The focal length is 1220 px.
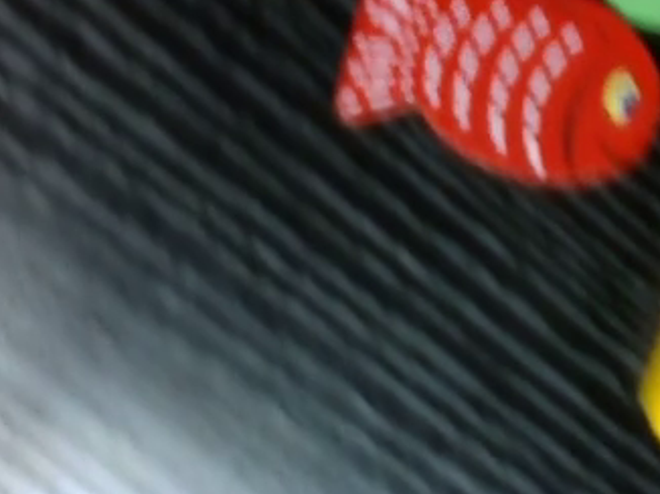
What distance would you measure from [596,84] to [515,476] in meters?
0.061

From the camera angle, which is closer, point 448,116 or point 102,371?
point 448,116

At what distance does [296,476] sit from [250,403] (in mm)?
14

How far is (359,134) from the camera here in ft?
0.555

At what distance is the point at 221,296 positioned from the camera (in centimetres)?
17.7

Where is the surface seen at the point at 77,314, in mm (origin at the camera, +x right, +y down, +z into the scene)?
(-36, 10, 179)

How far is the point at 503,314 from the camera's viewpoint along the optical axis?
174 millimetres

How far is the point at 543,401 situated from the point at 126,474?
0.209 ft

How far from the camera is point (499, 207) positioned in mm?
171

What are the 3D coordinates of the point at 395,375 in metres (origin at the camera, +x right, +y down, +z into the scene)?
(0.010, 0.019, 0.178)

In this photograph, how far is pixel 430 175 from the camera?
17.0 cm

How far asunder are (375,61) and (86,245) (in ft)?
0.163

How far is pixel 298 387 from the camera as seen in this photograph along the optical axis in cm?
17.9

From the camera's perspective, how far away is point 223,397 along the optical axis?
18.1 centimetres

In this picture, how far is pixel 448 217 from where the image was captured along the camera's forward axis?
17.1 centimetres

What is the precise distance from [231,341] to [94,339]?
20 mm

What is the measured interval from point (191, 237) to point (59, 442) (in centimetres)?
3.8

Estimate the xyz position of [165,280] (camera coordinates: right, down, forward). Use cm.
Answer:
(-2.3, 0.5, 17.7)

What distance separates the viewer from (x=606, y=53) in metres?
0.153
